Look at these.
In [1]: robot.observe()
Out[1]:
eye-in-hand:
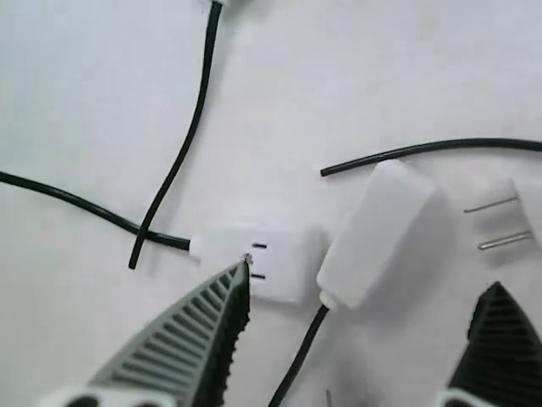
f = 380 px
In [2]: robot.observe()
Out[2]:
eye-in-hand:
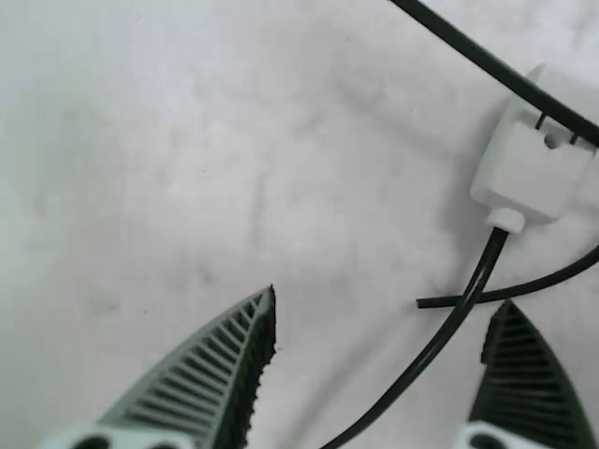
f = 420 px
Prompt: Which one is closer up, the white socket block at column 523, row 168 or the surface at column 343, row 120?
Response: the white socket block at column 523, row 168

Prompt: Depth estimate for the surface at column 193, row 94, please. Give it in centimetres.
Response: 15.6 cm

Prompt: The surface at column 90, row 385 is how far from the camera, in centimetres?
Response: 15.7 cm

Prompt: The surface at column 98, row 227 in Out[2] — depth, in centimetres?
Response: 15.9 cm

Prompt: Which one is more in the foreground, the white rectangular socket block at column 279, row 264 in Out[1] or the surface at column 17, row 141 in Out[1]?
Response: the white rectangular socket block at column 279, row 264 in Out[1]

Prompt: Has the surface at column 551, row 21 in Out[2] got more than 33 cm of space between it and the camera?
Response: no

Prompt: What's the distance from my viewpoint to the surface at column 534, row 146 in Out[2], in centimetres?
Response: 12.7 cm

